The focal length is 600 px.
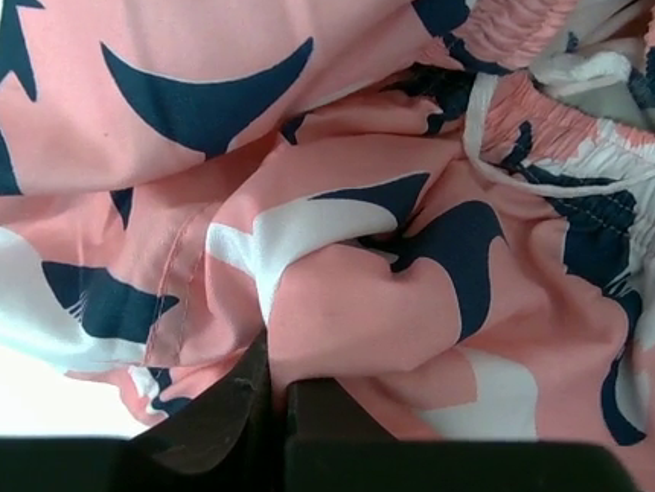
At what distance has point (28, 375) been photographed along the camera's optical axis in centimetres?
36.5

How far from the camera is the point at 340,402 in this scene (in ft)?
0.31

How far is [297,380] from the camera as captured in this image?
104 mm

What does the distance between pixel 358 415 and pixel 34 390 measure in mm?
339

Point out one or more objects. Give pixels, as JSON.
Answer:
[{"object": "shorts", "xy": [421, 203]}]

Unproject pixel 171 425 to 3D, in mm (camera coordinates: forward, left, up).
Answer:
(83, 22, -26)

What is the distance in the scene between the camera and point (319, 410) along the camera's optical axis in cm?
8.9

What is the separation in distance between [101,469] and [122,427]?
33.2 cm

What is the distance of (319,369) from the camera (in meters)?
0.11

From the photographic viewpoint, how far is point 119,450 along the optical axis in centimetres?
3.3

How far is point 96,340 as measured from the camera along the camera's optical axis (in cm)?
15.0

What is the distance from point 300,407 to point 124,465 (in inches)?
2.29

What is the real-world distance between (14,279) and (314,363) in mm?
93

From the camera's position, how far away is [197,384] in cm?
15.3

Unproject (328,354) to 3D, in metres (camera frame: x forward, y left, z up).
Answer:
(0.109, 0.000, -0.020)
